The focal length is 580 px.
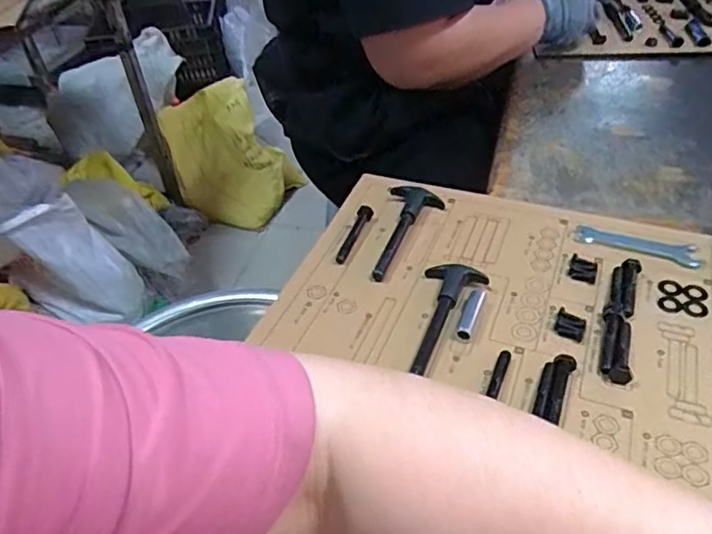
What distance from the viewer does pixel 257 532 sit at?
220 millimetres

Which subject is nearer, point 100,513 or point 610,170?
point 100,513

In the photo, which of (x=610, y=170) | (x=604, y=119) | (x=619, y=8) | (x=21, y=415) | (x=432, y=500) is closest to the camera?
(x=21, y=415)

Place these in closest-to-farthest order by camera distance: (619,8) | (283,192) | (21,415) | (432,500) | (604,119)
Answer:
(21,415)
(432,500)
(604,119)
(619,8)
(283,192)

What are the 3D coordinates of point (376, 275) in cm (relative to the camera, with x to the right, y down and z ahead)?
(1.9, 0.8, 54.0)

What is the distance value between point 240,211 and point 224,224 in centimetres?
6.9

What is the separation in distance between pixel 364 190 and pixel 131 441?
485mm

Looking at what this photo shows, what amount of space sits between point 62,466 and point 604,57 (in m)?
0.92

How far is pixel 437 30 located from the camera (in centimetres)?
71.4

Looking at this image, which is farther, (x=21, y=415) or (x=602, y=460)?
(x=602, y=460)

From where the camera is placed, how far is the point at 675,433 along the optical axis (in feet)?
1.31

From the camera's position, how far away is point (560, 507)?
223 mm

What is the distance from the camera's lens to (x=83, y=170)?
1778 millimetres

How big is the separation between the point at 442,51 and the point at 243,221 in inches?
54.06

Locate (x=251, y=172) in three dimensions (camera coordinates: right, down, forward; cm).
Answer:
(-35.2, -31.8, 200.7)

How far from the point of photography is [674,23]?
37.94 inches

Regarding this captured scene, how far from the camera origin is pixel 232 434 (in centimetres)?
20.7

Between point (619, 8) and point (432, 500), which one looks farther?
point (619, 8)

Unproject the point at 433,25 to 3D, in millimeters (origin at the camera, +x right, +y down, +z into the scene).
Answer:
(95, -289, 711)

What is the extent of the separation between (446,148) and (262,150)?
127.8 centimetres

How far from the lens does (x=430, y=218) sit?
60.8cm

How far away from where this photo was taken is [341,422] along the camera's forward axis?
228mm

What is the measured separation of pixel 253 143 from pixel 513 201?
5.249 ft
